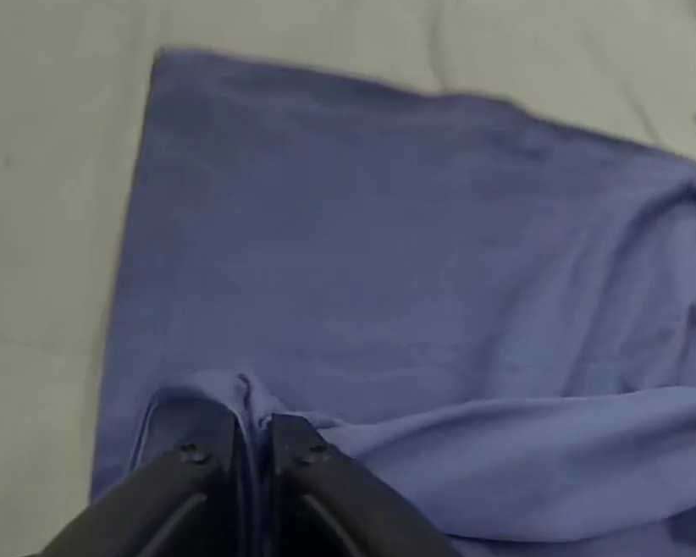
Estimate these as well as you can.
Query: is the spot at pixel (619,106) closer than 20 centimeters to the camera
True or false?
Result: False
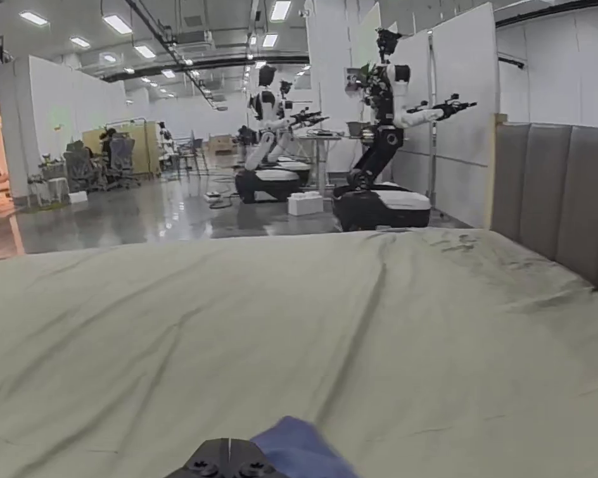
Query: is the spot at pixel (317,94) closer than 400 centimeters to the camera
True or false?
Result: False
